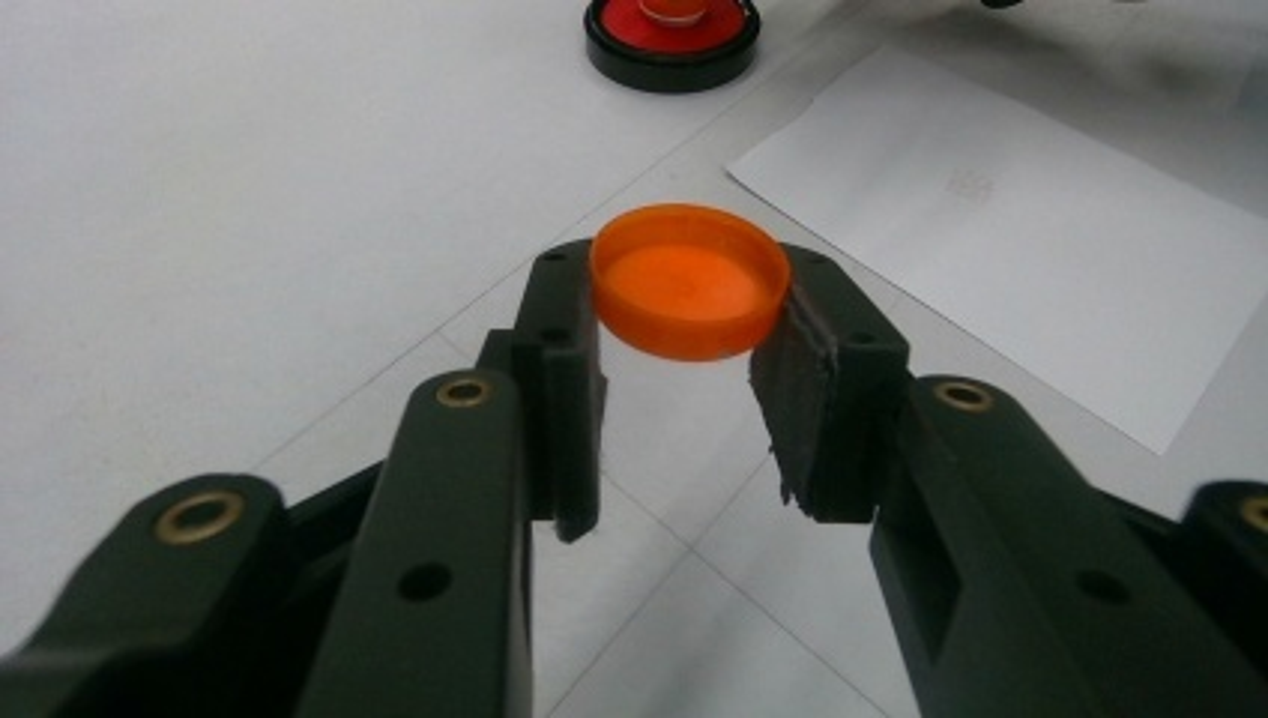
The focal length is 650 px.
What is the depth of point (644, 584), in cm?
14.4
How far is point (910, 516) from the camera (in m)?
0.079
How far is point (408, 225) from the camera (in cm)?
20.5
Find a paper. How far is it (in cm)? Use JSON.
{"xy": [1090, 261], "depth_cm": 19.8}
